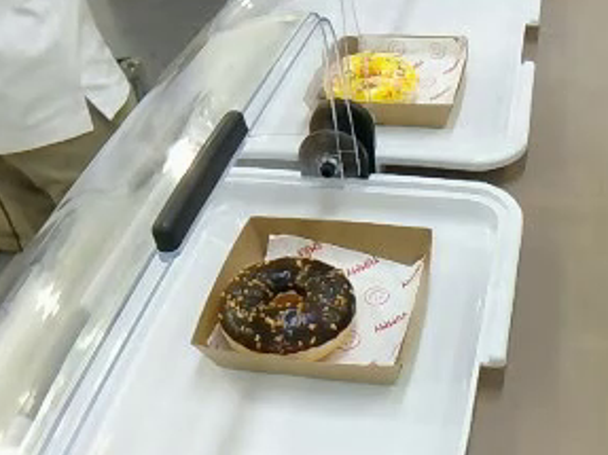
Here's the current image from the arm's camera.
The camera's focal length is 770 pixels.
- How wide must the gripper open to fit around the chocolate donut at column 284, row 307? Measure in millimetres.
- Probably around 91mm.
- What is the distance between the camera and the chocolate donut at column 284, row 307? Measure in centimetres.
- 51.1cm or so.
